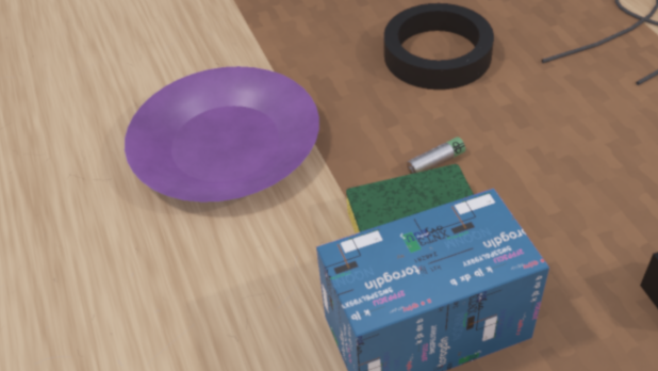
**Need to know if the battery at pixel (437, 156) is further from the camera than the box at pixel (430, 292). Yes or no?**
Yes

**Need to know if the spot at (381, 310) is further from the camera than the spot at (173, 98). Yes or no?**
No

**Need to know if the spot at (191, 125) is further from the camera than the spot at (526, 285). Yes or no?**
Yes

**Would you say the spot at (182, 134) sits under 100 centimetres away from the camera? Yes or no?**
Yes

**Tell me how far into the scene the spot at (212, 115) sits, measured from the camera. [cm] Number only.**
67.2

**From this vantage point, how far off is the spot at (71, 210)? [cm] Number only.**
61.2

